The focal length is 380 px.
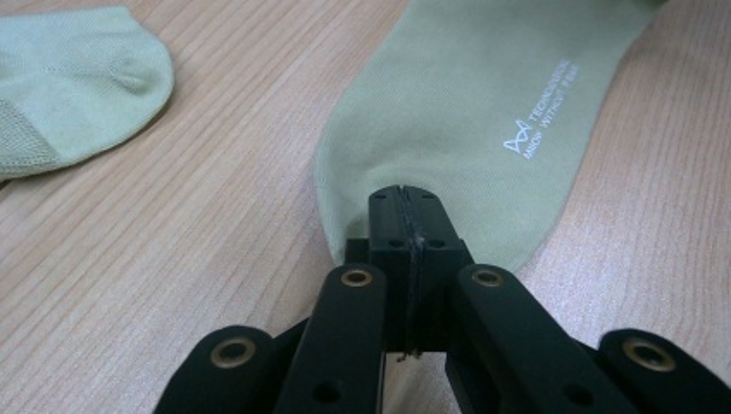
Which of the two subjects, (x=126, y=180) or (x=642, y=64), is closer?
(x=126, y=180)

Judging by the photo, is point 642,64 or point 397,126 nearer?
point 397,126

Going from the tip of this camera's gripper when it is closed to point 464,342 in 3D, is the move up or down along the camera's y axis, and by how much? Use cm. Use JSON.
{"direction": "down", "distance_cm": 1.8}

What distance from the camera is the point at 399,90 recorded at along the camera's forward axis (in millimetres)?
124

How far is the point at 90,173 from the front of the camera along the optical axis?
0.128 m

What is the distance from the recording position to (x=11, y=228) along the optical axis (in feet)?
0.388

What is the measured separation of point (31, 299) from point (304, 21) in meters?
0.139

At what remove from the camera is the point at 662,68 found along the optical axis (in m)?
0.145

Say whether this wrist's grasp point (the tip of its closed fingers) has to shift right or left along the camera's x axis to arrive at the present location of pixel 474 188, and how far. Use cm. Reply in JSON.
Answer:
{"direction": "right", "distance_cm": 2.1}

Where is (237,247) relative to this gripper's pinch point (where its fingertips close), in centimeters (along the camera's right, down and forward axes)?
(-4.9, 0.5, 0.1)

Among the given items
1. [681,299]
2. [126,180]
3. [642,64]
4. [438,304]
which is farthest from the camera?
[642,64]

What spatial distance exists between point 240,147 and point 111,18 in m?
0.082

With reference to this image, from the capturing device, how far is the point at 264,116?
0.138 m

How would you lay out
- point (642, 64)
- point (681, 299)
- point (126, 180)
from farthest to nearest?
point (642, 64)
point (126, 180)
point (681, 299)

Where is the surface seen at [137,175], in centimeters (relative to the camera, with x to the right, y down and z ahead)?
(-7.8, -1.1, 12.7)

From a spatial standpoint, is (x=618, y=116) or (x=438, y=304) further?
(x=618, y=116)

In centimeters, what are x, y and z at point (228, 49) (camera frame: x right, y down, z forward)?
(-5.7, -6.6, 15.5)

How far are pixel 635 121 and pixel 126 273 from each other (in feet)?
0.582

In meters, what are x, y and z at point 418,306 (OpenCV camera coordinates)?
(0.011, 0.020, 0.076)

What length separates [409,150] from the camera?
0.369 feet

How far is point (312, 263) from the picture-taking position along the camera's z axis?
111 mm

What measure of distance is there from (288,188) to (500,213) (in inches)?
2.61

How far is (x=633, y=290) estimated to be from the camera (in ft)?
0.347

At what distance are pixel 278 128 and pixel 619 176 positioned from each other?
0.118m

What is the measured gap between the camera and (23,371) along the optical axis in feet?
0.326

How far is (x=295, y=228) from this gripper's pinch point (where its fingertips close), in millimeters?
32

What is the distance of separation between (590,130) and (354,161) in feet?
0.284
